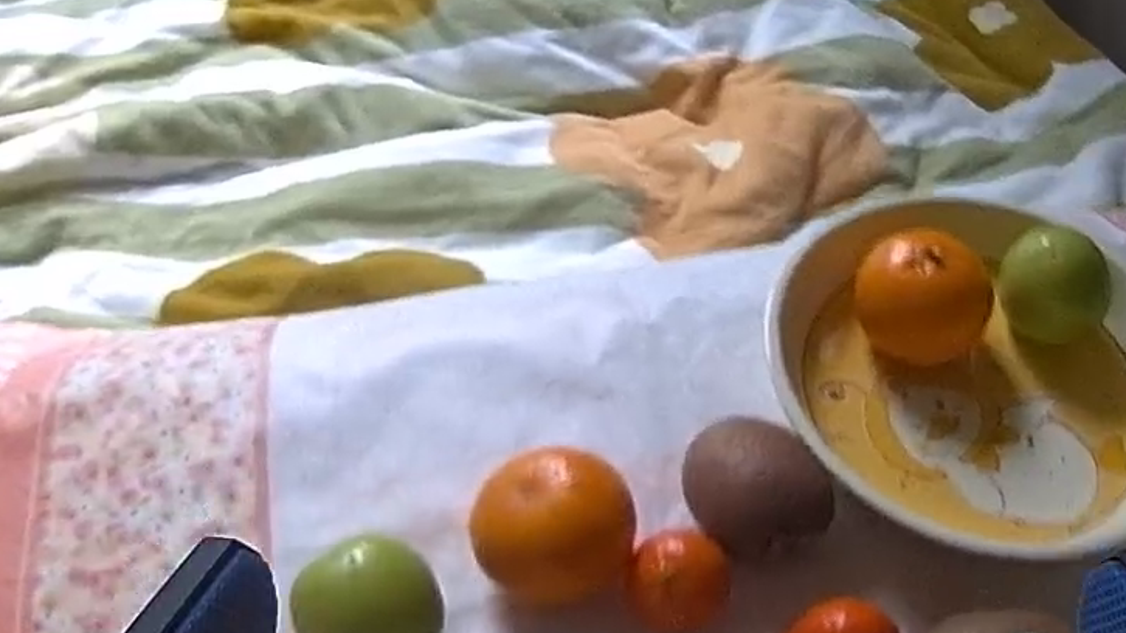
Prompt: Which way would a fan aimed from the plain kiwi seen at (757, 486) at the green apple seen at (1055, 284) push the air, left or right as seen by the camera?
Response: right

Prompt: After applying np.flipud to the image, which would appear lower, the plain kiwi seen at (757, 486) or the green apple seen at (1055, 284)?
Response: the green apple

Prompt: If this photo were flipped top-to-bottom, which side of the green apple seen at (1055, 284) would the plain kiwi seen at (757, 486) be on: right or left?
Response: left

Prompt: In standard image coordinates, where y grows downward, which of the green apple seen at (1055, 284) or the plain kiwi seen at (757, 486) has the smaller y value?
Response: the green apple

